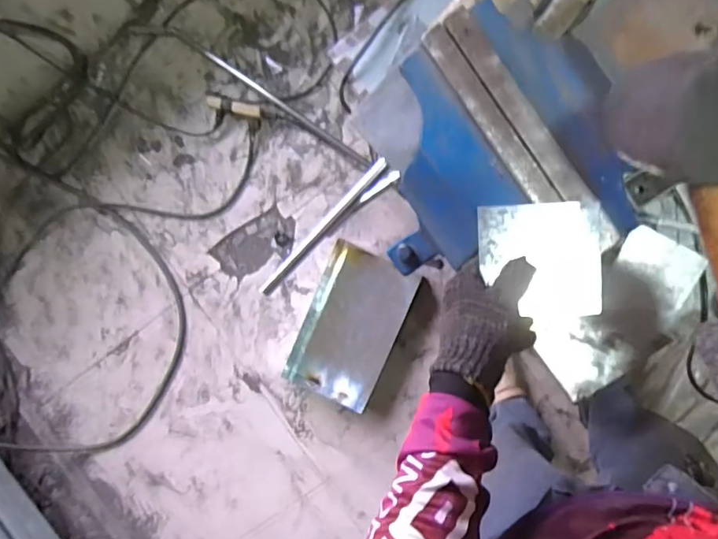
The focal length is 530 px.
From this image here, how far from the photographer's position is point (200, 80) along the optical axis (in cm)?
139.7

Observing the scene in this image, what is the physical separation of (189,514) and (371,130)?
1.17 metres

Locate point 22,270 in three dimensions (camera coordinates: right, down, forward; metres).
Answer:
(-0.831, 0.019, 1.474)

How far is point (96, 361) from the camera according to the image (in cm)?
147.4

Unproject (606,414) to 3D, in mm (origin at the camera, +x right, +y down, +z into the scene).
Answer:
(498, 291, 970)

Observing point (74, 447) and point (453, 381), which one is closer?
point (453, 381)

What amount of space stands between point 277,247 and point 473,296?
0.96 metres

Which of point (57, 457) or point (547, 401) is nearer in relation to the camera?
point (547, 401)

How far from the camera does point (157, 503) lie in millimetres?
1428

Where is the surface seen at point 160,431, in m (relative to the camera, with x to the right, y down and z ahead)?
(-0.515, 0.437, 1.437)

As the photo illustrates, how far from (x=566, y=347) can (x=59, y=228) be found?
1291 mm

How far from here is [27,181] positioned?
1.44m

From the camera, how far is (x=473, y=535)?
0.37 m

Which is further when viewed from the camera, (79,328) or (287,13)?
(79,328)

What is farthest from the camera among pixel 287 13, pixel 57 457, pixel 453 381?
pixel 57 457

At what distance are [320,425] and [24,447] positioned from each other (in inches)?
31.26

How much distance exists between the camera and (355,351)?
132.0 centimetres

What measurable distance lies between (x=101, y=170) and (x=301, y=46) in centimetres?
57.5

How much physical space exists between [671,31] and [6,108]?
1.43m

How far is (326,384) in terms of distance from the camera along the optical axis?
1324 mm

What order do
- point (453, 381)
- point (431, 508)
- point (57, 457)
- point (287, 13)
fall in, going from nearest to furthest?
1. point (431, 508)
2. point (453, 381)
3. point (287, 13)
4. point (57, 457)

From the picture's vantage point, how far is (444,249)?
1.872ft

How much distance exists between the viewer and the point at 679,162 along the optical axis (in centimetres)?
24.9
